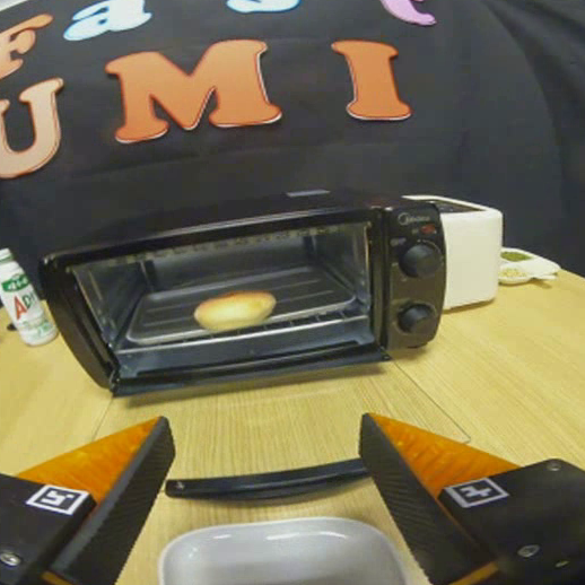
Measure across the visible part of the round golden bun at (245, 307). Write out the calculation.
True span: about 7.7 cm
Endpoints: (194, 318), (274, 302)
Apparent span = sqrt((274 - 194)^2 + (318 - 302)^2) = 82 px
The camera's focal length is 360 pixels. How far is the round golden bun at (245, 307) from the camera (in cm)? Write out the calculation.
Distance from the camera = focal length * true span / apparent span = 360 * 7.7 / 82 = 33.8 cm
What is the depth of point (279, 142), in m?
0.727
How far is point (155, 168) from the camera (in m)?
0.726
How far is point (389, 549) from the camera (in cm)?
15.0
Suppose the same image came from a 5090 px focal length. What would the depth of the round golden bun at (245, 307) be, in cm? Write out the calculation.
Distance from the camera = focal length * true span / apparent span = 5090 * 7.7 / 82 = 478.0 cm
